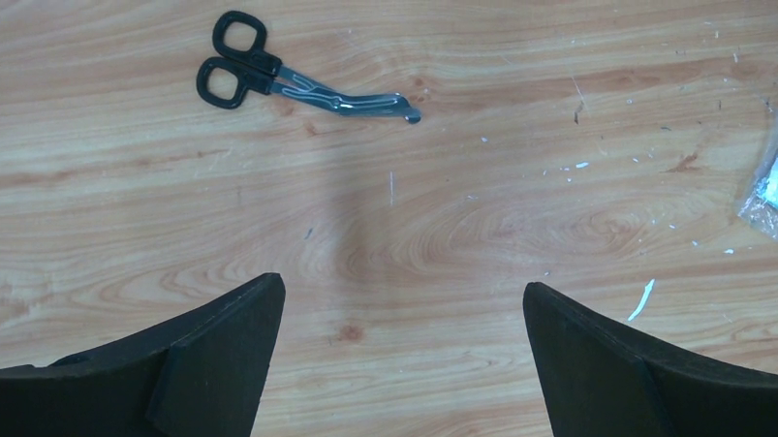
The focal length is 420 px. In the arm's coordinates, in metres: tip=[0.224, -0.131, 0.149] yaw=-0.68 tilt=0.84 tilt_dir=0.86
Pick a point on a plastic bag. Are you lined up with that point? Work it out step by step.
Plastic bag: pixel (774, 201)
Spot straight below the gripper: (396, 257)
Offset right in the image ≈ 0.262 m
Offset up in the image ≈ 0.045 m
Image right, in the arm's axes = (cos(yaw), sin(yaw)) = (cos(-0.68), sin(-0.68)) = (0.778, -0.629)
Image up, in the arm's axes = (-sin(yaw), cos(yaw)) = (0.629, 0.778)
Move = offset right × image right + offset up × image up = 0.262 × (0.778, -0.629) + 0.045 × (0.629, 0.778) = (0.232, -0.130) m
Goal = tip + move = (0.224, -0.131) + (0.232, -0.130) = (0.456, -0.261) m
Length of the move = √(0.232² + (-0.130)²) = 0.266 m
Lined up (within 0.02 m)? 0.266 ≥ 0.02, so no
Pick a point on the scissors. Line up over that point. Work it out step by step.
Scissors: pixel (255, 67)
Spot straight below the gripper: (396, 257)
Offset right in the image ≈ -0.094 m
Offset up in the image ≈ 0.123 m
Image right, in the arm's axes = (cos(yaw), sin(yaw)) = (cos(-0.68), sin(-0.68)) = (0.778, -0.629)
Image up, in the arm's axes = (-sin(yaw), cos(yaw)) = (0.629, 0.778)
Move = offset right × image right + offset up × image up = -0.094 × (0.778, -0.629) + 0.123 × (0.629, 0.778) = (0.004, 0.155) m
Goal = tip + move = (0.224, -0.131) + (0.004, 0.155) = (0.228, 0.024) m
Length of the move = √(0.004² + 0.155²) = 0.155 m
Lined up to begin with (within 0.02 m)? 0.155 ≥ 0.02, so no
